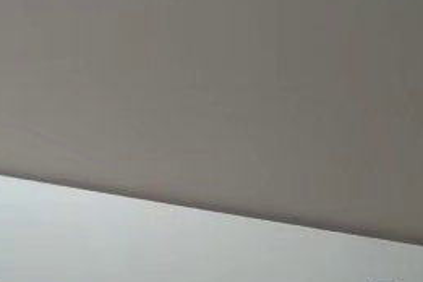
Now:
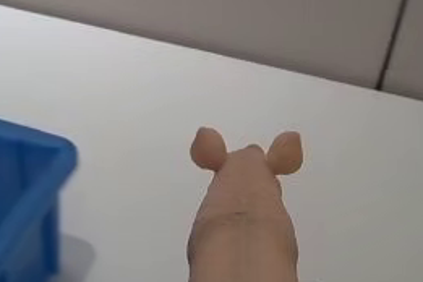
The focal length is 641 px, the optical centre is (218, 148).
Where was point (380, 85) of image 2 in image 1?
out of view
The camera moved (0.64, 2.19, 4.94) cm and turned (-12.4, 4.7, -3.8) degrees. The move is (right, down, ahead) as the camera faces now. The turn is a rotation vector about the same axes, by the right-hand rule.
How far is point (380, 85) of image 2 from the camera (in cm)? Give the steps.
Same point in image 1: out of view, so can't triangulate
Depth ≈ 53.4 cm
